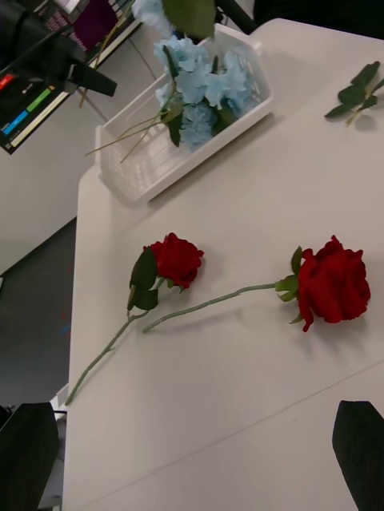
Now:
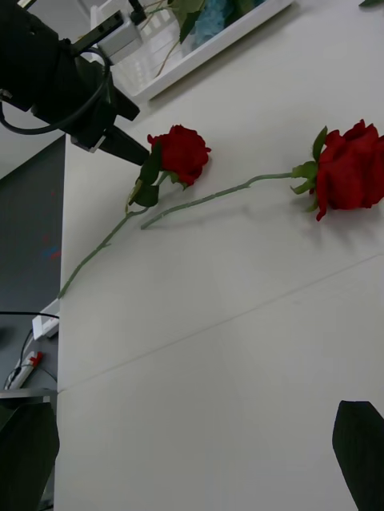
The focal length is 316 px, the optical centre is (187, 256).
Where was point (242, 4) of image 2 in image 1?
[225, 115]
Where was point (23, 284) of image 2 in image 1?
[42, 364]
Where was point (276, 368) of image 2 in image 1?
[278, 500]
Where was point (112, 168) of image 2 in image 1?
[116, 268]
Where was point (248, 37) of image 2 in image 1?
[232, 143]
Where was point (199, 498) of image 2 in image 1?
out of view
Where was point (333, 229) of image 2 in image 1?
[322, 338]
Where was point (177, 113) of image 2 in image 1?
[173, 214]
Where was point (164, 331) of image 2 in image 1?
[166, 449]
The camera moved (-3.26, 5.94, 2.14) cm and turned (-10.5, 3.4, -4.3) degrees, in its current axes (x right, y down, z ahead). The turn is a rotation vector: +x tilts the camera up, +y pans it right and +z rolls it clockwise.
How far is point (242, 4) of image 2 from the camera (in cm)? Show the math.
In image 1: (225, 115)
Lens distortion: too large to triangulate
Depth ≈ 53.6 cm
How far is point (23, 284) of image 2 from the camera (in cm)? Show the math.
In image 1: (42, 364)
Lens distortion: small
Without the rotation = (42, 364) rotated by (10.5, -3.4, 4.3) degrees = (20, 293)
Shift in y = 293 - 284 = 9 px, too small to triangulate
Depth ≈ 189.6 cm
